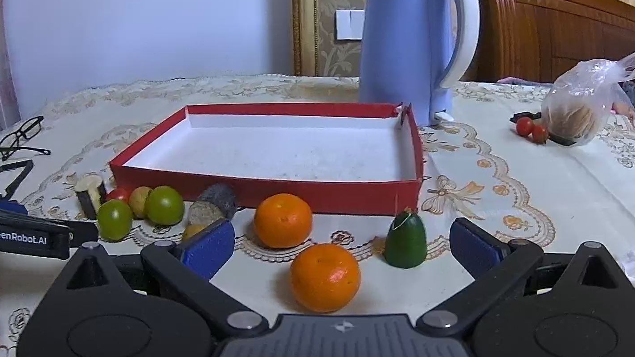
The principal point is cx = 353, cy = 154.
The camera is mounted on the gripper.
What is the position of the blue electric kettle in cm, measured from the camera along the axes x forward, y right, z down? [43.9, 9.4, -10.8]
